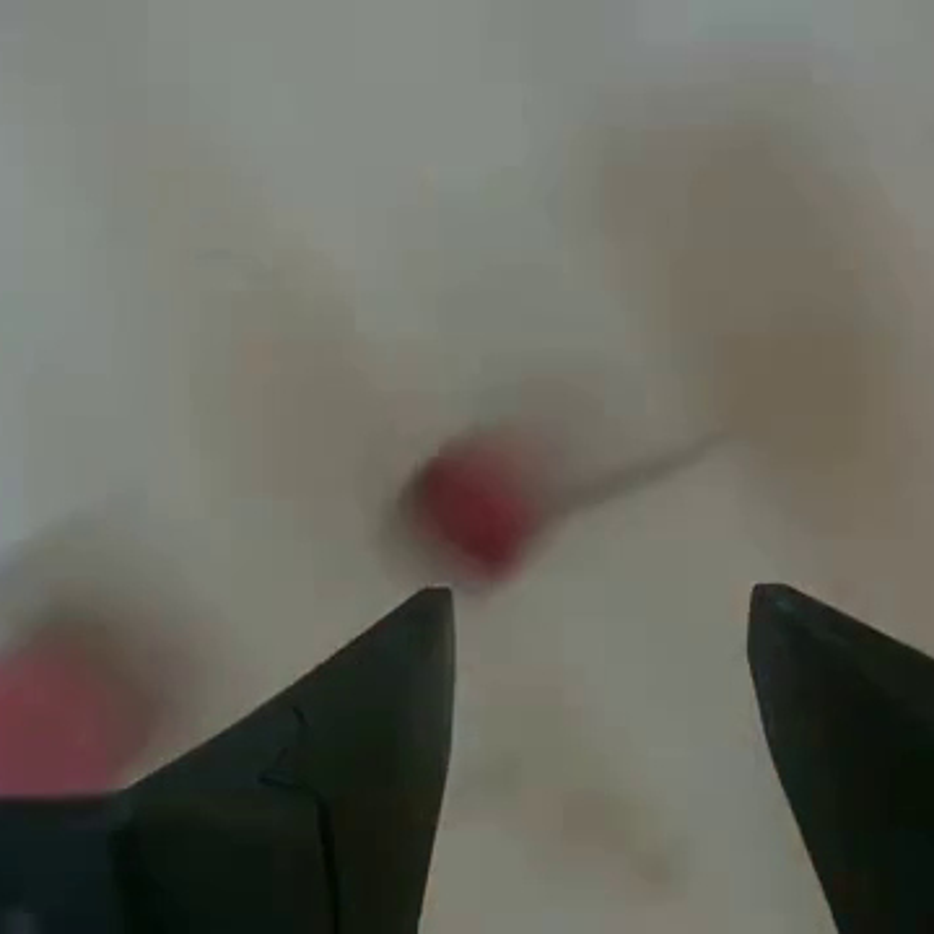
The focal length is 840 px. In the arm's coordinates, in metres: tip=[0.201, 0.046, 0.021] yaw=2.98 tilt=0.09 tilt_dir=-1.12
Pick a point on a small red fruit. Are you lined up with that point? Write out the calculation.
Small red fruit: pixel (473, 507)
Spot straight below the gripper: (596, 517)
Error right in the image ≈ -0.021 m
Error up in the image ≈ 0.005 m
Image right, in the arm's axes = (cos(yaw), sin(yaw)) = (cos(2.98), sin(2.98)) = (-0.987, 0.161)
Image up, in the arm's axes = (-sin(yaw), cos(yaw)) = (-0.161, -0.987)
Move = error right × image right + error up × image up = -0.021 × (-0.987, 0.161) + 0.005 × (-0.161, -0.987) = (0.020, -0.008) m
New position = tip + move = (0.201, 0.046) + (0.020, -0.008) = (0.221, 0.038) m
Length of the move = √(0.020² + (-0.008)²) = 0.022 m
Lined up (within 0.02 m)? 0.022 ≥ 0.02, so no
